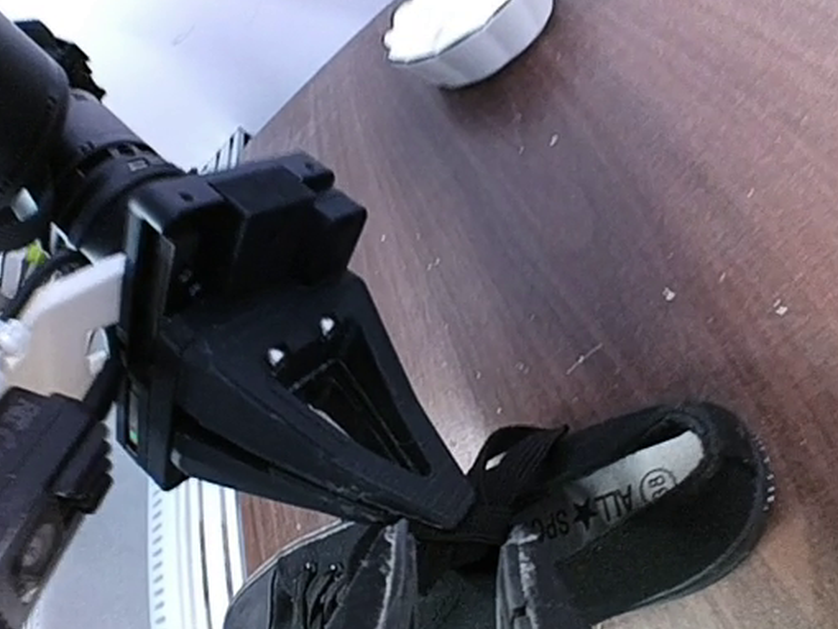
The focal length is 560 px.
> What is the depth gap between the gripper fingertips and the shoe at (633, 534), along the approach direction only? [cm]
2.2 cm
> Would the gripper have to move left or right to meet the shoe at (633, 534)?
Right
